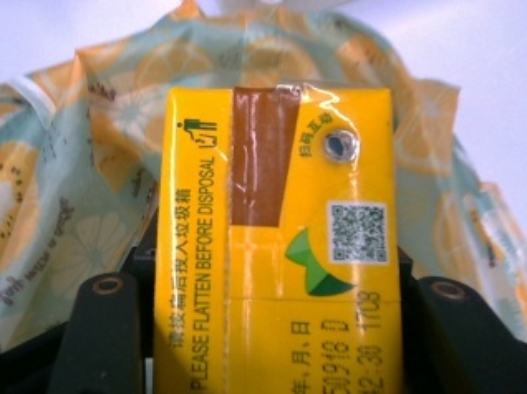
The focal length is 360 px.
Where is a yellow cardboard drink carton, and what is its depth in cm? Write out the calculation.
Pixel: (277, 300)
Edges: (158, 241), (395, 241)
Size in the image = 395 − 158 = 237 px
Actual size ≈ 4.6 cm
Distance = focal length × actual size / size in the image = 360 × 4.6 / 237 = 7.0 cm
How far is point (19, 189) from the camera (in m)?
0.127
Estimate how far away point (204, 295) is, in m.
0.070
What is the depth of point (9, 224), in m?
0.124
